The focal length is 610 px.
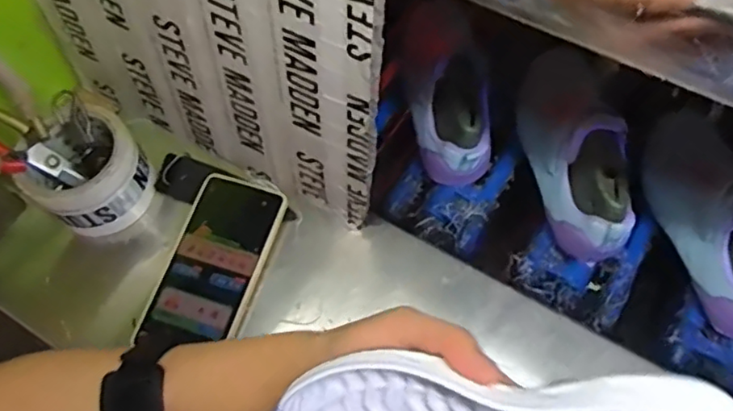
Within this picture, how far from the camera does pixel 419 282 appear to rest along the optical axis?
0.531 m

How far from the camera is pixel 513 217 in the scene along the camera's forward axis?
895mm

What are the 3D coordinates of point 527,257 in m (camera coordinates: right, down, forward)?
(0.148, 0.048, 0.558)

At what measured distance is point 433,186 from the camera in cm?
60.2

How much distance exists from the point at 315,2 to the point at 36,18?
0.348 m

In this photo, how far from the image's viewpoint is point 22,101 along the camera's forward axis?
1.705ft

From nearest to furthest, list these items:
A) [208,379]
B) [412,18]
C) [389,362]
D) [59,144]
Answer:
[389,362] → [208,379] → [59,144] → [412,18]

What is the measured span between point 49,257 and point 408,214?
0.439 m

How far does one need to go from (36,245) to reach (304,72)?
0.471 metres

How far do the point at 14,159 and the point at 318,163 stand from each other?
0.254m

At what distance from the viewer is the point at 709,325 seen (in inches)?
20.59

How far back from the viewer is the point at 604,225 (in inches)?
19.42

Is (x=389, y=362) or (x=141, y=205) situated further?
(x=141, y=205)

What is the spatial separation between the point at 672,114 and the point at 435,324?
40.3cm

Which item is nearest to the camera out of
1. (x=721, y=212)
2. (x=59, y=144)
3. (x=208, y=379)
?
(x=208, y=379)

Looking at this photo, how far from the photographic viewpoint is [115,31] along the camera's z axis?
515 mm

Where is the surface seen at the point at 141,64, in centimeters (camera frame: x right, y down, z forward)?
(-19.7, -12.4, 53.1)

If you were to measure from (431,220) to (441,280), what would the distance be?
7.4 centimetres

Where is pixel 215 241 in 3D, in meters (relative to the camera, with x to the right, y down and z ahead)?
(-0.132, 0.032, 0.532)

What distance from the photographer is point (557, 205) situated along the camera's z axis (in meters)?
0.535

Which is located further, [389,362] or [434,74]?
[434,74]

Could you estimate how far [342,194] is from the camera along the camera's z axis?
510 millimetres
